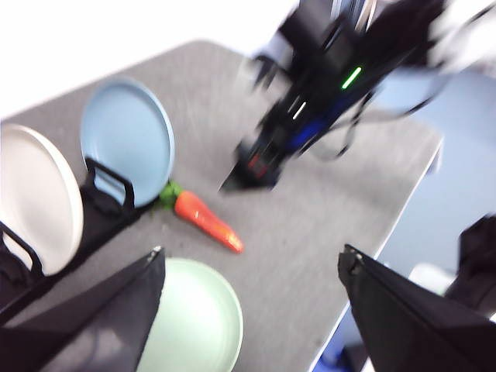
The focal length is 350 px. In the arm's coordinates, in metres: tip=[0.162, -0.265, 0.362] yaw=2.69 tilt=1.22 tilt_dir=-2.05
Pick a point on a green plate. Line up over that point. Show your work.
Green plate: at (198, 321)
Going straight down, the gripper lands: below the image
Offset right in the image ≈ -0.052 m
Offset up in the image ≈ 0.159 m
Image right, in the arm's axes = (cos(yaw), sin(yaw)) = (cos(2.69), sin(2.69)) = (-0.900, 0.436)
Image up, in the arm's axes = (-sin(yaw), cos(yaw)) = (-0.436, -0.900)
Move = offset right × image right + offset up × image up = -0.052 × (-0.900, 0.436) + 0.159 × (-0.436, -0.900) = (-0.023, -0.166) m
Target = tip + move = (0.162, -0.265) + (-0.023, -0.166) = (0.139, -0.431) m
Distance to move = √((-0.023)² + (-0.166)²) = 0.168 m
Lined up to begin with (within 0.02 m)? 0.168 ≥ 0.02, so no
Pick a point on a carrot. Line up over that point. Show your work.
Carrot: at (205, 219)
Going straight down, the gripper lands: below the image
Offset right in the image ≈ -0.058 m
Offset up in the image ≈ 0.316 m
Image right, in the arm's axes = (cos(yaw), sin(yaw)) = (cos(2.69), sin(2.69)) = (-0.900, 0.436)
Image up, in the arm's axes = (-sin(yaw), cos(yaw)) = (-0.436, -0.900)
Move = offset right × image right + offset up × image up = -0.058 × (-0.900, 0.436) + 0.316 × (-0.436, -0.900) = (-0.086, -0.310) m
Target = tip + move = (0.162, -0.265) + (-0.086, -0.310) = (0.076, -0.575) m
Distance to move = √((-0.086)² + (-0.310)²) = 0.322 m
Lined up to begin with (within 0.02 m)? 0.322 ≥ 0.02, so no
